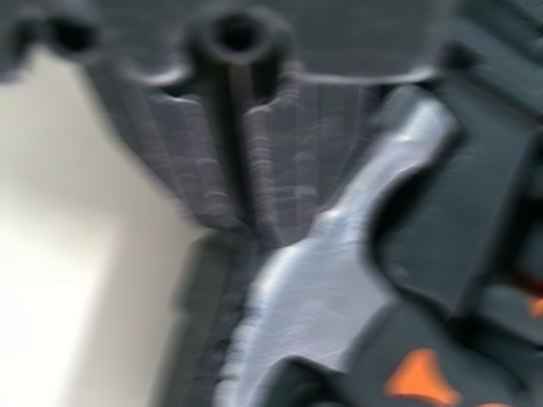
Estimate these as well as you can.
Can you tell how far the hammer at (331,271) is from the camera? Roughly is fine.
Approximately 121 mm

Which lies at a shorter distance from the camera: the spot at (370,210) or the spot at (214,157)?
The spot at (214,157)

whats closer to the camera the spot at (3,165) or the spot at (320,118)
The spot at (320,118)

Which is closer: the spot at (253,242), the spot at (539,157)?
The spot at (253,242)

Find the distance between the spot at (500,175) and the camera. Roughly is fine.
Approximately 134 mm

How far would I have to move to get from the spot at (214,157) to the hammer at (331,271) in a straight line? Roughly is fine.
Approximately 56 mm

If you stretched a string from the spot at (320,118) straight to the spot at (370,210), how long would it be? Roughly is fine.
Approximately 59 mm

